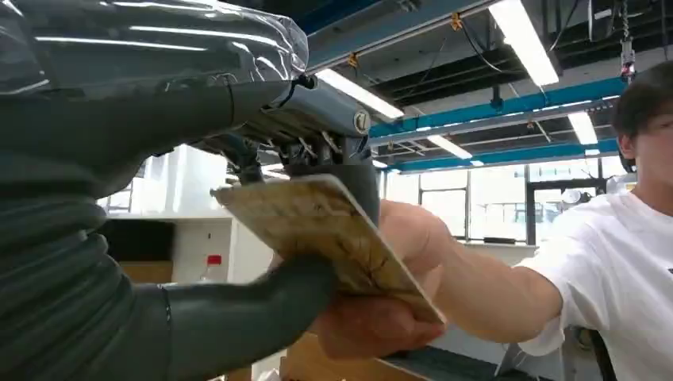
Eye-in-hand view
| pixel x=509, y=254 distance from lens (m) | 2.427 |
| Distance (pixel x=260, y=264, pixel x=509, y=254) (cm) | 236.5 |
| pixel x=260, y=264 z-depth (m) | 0.491 |
